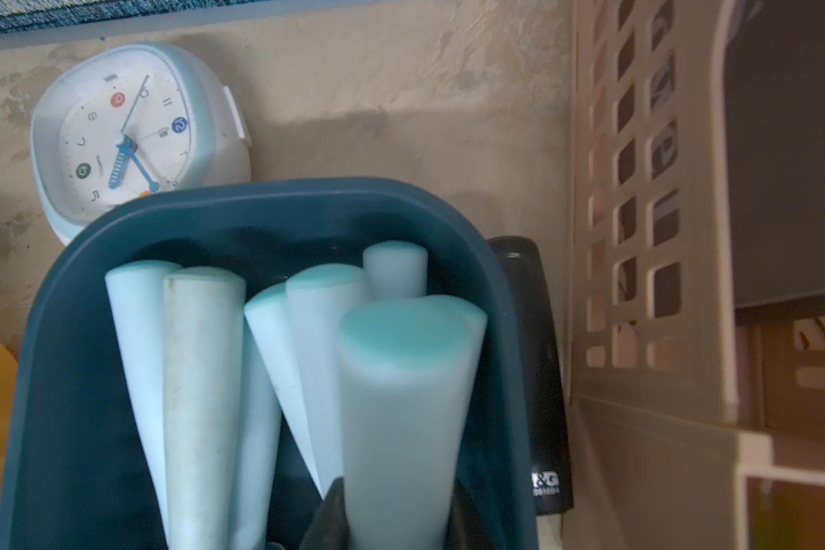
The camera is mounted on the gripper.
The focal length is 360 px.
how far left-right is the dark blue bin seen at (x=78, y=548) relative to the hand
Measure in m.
left by 0.118

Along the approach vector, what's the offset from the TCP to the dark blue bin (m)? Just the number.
0.016

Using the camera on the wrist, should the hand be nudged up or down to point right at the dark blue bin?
down

